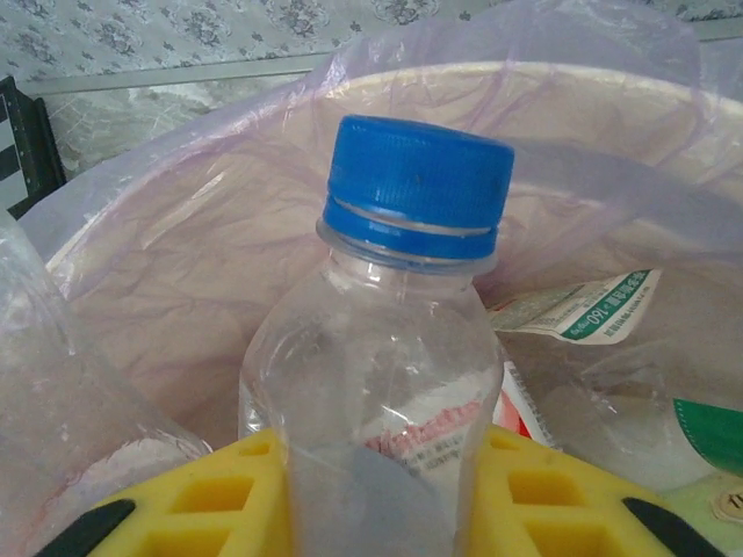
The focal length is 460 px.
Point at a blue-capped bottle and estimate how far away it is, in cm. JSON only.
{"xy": [373, 368], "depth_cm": 7.3}
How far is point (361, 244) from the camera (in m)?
0.08
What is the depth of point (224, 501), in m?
0.07
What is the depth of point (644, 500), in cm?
6.2
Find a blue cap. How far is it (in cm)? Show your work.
Pixel: (416, 188)
Edge pixels: (404, 253), (430, 126)
Apparent span = √((430 - 404)² + (253 - 126)²) = 130 px
Physical span ≈ 2.0 cm
Distance = focal length × physical span / apparent span = 460 × 2.0 / 130 = 7.1 cm
